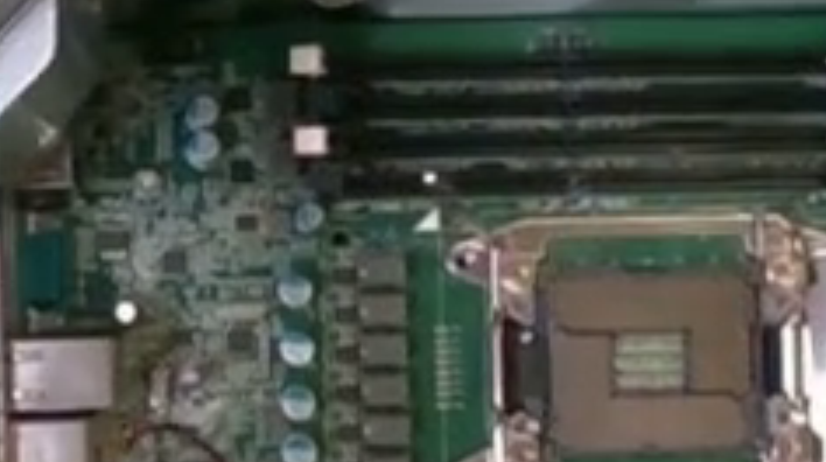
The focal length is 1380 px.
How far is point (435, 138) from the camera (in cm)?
35.9
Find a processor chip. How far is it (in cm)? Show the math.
Position in the image: (649, 351)
Edge pixels: (549, 365), (759, 358)
Size in the image = √((759 − 549)² + (365 − 358)²) = 210 px
Actual size ≈ 5.5 cm
Depth = focal length × actual size ÷ size in the image = 1380 × 5.5 ÷ 210 = 36.1 cm
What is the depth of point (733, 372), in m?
0.358
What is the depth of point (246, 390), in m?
0.359
